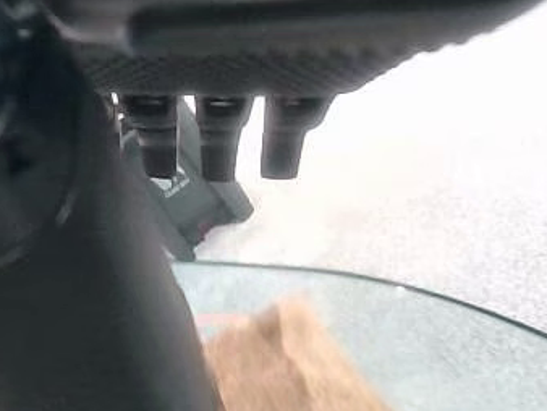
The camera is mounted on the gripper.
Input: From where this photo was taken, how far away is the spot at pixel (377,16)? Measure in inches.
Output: 2.3 inches from the camera.
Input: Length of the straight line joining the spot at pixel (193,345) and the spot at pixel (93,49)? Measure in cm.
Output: Around 4.9 centimetres.
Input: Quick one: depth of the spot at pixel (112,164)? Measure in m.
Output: Maybe 0.059 metres.
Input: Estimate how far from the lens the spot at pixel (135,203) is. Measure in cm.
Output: It's about 6.4 centimetres away.
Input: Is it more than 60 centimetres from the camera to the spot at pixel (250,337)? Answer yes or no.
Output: No
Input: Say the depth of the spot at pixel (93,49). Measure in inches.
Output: The spot at pixel (93,49) sits about 2.2 inches away.
